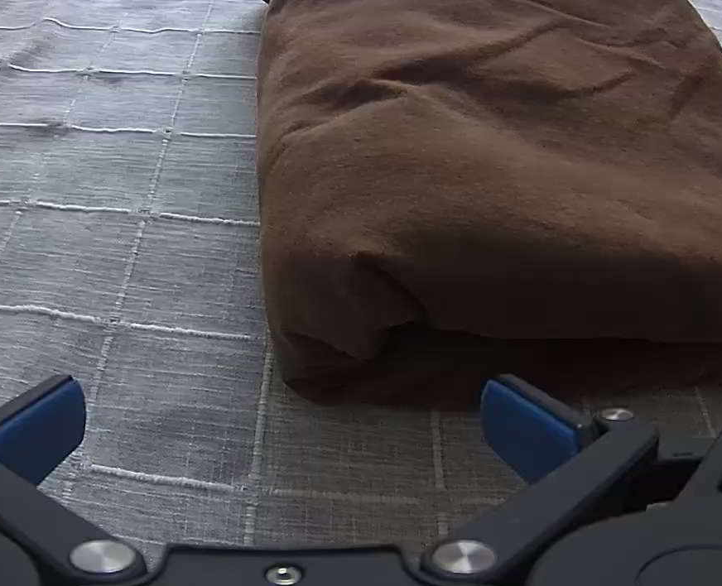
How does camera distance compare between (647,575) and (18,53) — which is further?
(18,53)

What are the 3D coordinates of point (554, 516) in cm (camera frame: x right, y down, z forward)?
(2.6, 2.9, 7.4)

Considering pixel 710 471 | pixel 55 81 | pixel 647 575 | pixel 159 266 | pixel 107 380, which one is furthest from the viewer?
pixel 55 81

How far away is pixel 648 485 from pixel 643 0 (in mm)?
347

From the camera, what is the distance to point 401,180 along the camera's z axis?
0.212 meters

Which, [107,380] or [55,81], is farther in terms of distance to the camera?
[55,81]

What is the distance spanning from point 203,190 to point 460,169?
15.2cm

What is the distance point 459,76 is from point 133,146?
18.8 cm

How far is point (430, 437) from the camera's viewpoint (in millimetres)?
243

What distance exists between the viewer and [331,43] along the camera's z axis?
284 mm

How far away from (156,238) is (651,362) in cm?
24.7

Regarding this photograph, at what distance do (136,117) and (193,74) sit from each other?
0.192 feet

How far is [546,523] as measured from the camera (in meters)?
0.073

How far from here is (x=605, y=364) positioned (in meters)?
0.267

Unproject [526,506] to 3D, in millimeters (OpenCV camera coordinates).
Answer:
(22, 28, 76)

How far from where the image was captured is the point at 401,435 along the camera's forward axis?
242 millimetres

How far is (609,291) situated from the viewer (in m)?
0.214

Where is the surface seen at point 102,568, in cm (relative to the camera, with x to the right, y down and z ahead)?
(-2.7, 3.1, 5.9)

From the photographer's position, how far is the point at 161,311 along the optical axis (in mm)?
262

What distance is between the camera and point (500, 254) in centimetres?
20.3

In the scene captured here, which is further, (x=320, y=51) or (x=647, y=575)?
(x=320, y=51)

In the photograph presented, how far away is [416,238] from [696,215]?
132 mm

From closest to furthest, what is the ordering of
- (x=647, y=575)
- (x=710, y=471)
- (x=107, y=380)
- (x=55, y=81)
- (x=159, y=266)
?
(x=647, y=575) < (x=710, y=471) < (x=107, y=380) < (x=159, y=266) < (x=55, y=81)
